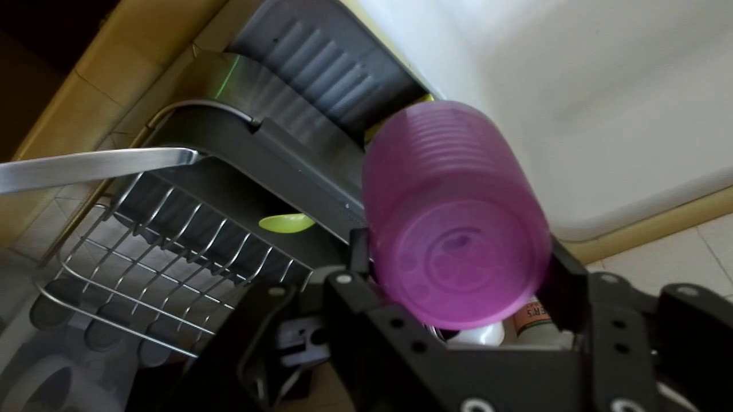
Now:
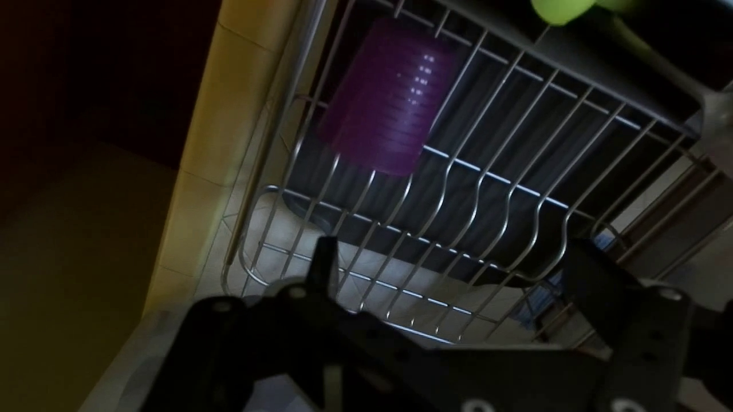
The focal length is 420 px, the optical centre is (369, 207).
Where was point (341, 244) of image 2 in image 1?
[158, 252]
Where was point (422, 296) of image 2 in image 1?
[219, 302]
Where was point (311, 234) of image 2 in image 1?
[132, 241]
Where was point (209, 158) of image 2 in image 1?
[48, 155]
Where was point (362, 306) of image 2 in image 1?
[166, 300]
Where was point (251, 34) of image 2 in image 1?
[104, 88]
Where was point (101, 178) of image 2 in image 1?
out of view
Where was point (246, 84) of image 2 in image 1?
[94, 118]
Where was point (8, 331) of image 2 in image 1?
out of view
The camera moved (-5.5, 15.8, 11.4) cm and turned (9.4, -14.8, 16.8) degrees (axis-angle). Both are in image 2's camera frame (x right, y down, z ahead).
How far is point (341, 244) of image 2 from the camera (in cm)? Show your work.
In image 1: (158, 252)
Lens distortion: small
Without the rotation = (158, 252) rotated by (-9.4, 14.8, -16.8) degrees = (304, 358)
Disparity in y = 358 - 244 = 114 px
Pixels from centre = 358 - 207 = 151 px
Depth = (focal length * move down - pixels from centre * move ahead) / disparity = (420 * 15.8 - 151 * 11.4) / 114 = (6636 - 1721.4) / 114 = 4914.6 / 114 = 43.1 cm
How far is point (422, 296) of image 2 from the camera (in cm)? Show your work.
In image 1: (219, 302)
Lens distortion: small
Without the rotation = (219, 302) rotated by (-9.4, 14.8, -16.8) degrees = (371, 396)
Disparity in y = 396 - 296 = 100 px
Pixels from centre = 396 - 207 = 189 px
Depth = (focal length * move down - pixels from centre * move ahead) / disparity = (420 * 15.8 - 189 * 11.4) / 100 = (6636 - 2154.6) / 100 = 4481.4 / 100 = 44.8 cm
